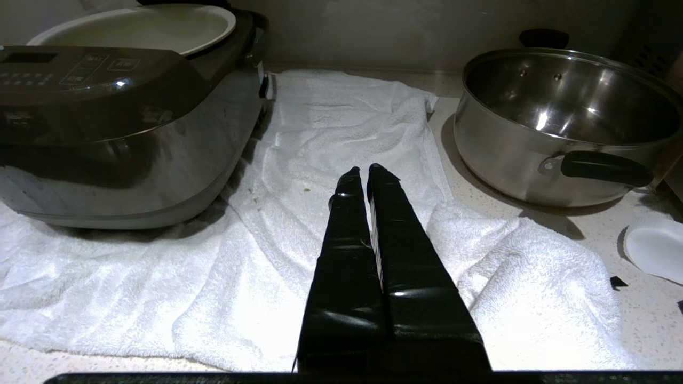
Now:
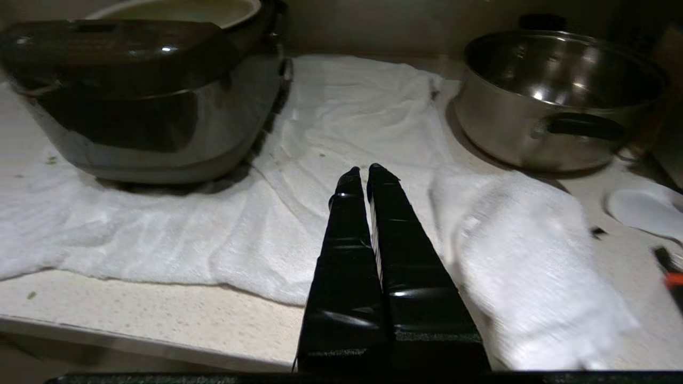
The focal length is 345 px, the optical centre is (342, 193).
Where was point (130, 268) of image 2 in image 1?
[79, 338]
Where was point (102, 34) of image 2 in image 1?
[36, 66]
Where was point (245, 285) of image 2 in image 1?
[213, 362]
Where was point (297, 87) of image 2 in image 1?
[280, 107]
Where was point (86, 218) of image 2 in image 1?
[32, 272]
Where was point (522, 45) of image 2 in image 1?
[525, 63]
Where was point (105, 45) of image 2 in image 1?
[38, 80]
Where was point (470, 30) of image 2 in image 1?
[467, 45]
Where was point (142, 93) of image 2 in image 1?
[86, 137]
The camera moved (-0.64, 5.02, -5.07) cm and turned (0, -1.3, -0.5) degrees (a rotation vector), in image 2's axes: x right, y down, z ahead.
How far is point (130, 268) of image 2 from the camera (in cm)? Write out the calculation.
In image 1: (79, 338)
Lens distortion: small
Corrected for the turn = (79, 338) rotated by (0, 1.3, 0.5) degrees = (90, 333)
Parallax in y = 333 − 268 = 65 px
Pixels from centre = 333 − 193 = 140 px
Depth = (focal length × move down − pixels from centre × move ahead) / parallax = (345 × 5.02 − 140 × (-5.07)) / 65 = (1731.9 − (-709.8)) / 65 = 2441.7 / 65 = 37.6 cm
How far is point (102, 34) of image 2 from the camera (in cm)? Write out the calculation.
In image 1: (36, 66)
Lens distortion: small
Corrected for the turn = (36, 66) rotated by (0, 1.3, 0.5) degrees = (51, 66)
Parallax in x = 51 − 102 = -51 px
Pixels from centre = 51 − 342 = -291 px
Depth = (focal length × move right − pixels from centre × move ahead) / parallax = (345 × (-0.64) − (-291) × (-5.07)) / (-51) = (-220.8 − 1475.37) / (-51) = -1696.17 / (-51) = 33.3 cm
